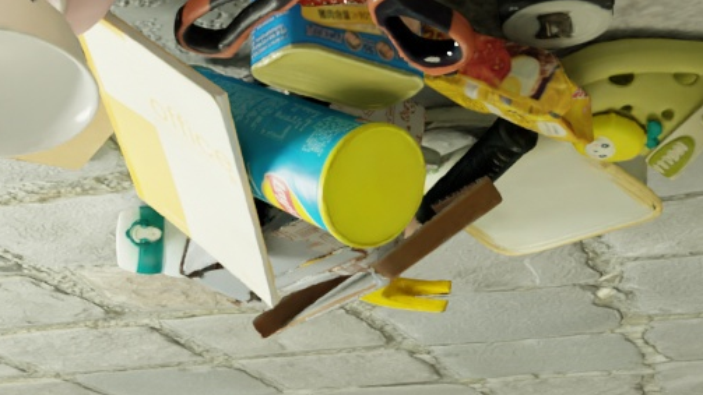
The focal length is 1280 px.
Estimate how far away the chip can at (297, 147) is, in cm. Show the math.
Opposite edges: (197, 70), (414, 137)
Real size parallel to the image plane ≈ 14.0 cm
Size in pixels = √((414 - 197)² + (137 - 70)²) = 227 px
Depth = focal length · real size / size in pixels = 1280 · 14.0 / 227 = 78.9 cm
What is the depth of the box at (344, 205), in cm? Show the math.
Opposite edges: (241, 154), (517, 154)
Real size parallel to the image plane ≈ 19.6 cm
Size in pixels = 517 - 241 = 276 px
Depth = focal length · real size / size in pixels = 1280 · 19.6 / 276 = 90.9 cm
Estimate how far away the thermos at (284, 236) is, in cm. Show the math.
Opposite edges: (115, 245), (356, 255)
Real size parallel to the image plane ≈ 21.6 cm
Size in pixels = √((356 - 115)² + (255 - 245)²) = 241 px
Depth = focal length · real size / size in pixels = 1280 · 21.6 / 241 = 114.7 cm
